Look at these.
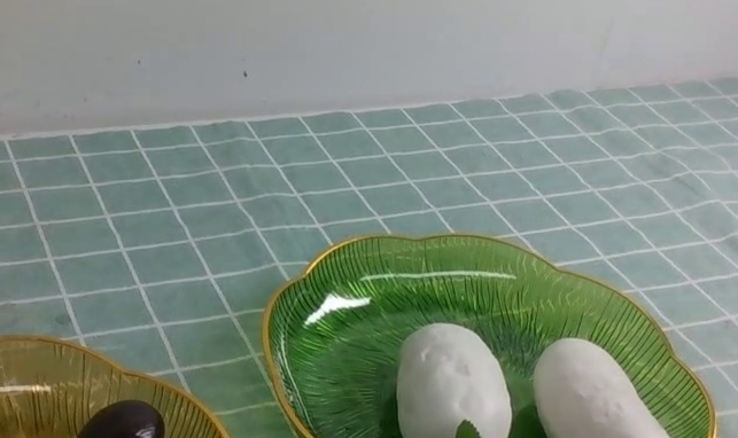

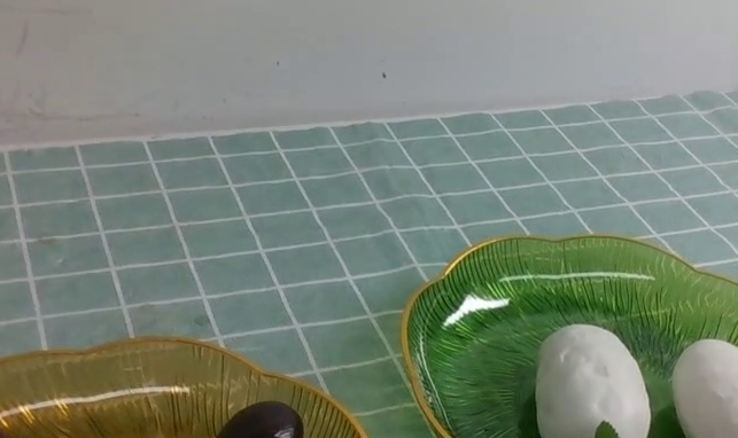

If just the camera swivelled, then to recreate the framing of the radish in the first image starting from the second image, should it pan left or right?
right
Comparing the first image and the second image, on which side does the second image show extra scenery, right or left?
left
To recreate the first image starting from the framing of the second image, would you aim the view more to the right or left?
right
